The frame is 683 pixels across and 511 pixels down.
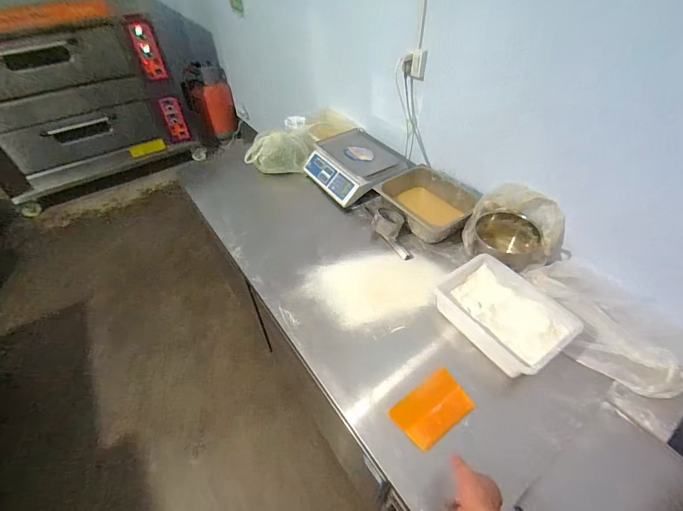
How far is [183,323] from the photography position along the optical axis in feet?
6.416

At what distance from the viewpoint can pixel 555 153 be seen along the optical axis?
1.072 meters

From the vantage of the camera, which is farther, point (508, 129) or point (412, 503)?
point (508, 129)

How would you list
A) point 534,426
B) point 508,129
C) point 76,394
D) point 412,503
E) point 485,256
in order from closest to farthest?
1. point 412,503
2. point 534,426
3. point 485,256
4. point 508,129
5. point 76,394

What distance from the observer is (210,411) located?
1.586 meters

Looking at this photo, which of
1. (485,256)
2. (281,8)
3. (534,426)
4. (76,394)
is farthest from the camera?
(281,8)

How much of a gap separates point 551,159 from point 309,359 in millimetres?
990

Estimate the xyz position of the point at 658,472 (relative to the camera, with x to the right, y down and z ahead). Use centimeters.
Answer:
(68.1, 46.7, 71.8)

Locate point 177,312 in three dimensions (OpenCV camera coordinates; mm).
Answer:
(-988, 345, 2012)

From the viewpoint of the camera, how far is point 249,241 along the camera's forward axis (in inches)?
48.34

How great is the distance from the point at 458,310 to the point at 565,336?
10.13 inches

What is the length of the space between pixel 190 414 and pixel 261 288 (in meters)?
0.980

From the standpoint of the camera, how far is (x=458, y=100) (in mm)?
1209

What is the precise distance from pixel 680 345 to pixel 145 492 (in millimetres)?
1978

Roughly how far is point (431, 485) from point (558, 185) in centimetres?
97.5

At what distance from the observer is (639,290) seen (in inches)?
37.99

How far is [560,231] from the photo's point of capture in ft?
3.217

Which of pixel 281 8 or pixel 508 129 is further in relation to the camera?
pixel 281 8

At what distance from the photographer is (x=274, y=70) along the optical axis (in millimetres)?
2305

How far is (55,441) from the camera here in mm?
1446

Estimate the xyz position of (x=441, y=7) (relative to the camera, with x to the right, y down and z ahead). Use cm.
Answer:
(31.0, -77.3, 103.9)

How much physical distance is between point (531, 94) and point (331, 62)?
3.768 feet

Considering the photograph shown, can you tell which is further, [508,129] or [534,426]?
[508,129]
